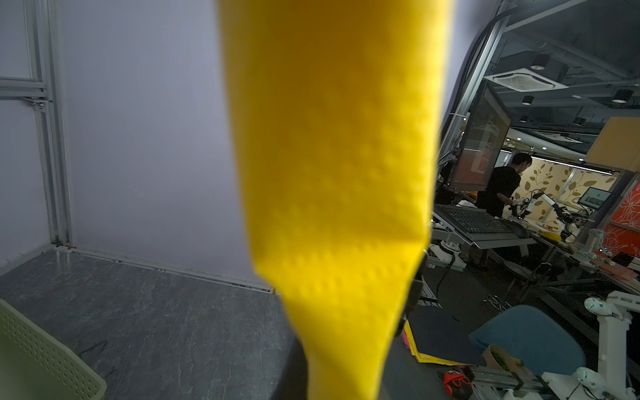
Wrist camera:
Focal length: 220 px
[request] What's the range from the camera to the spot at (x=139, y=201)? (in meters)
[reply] 0.660 m from the camera.
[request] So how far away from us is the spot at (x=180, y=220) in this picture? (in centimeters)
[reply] I'd say 68.4 cm.
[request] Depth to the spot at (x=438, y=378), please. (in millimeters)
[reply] It's 617 mm away.
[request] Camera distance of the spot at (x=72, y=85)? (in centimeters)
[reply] Somewhere near 56.0 cm.
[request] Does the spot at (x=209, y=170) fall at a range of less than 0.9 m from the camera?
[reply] Yes
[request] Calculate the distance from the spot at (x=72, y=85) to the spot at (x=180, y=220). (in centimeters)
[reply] I get 39.8 cm.
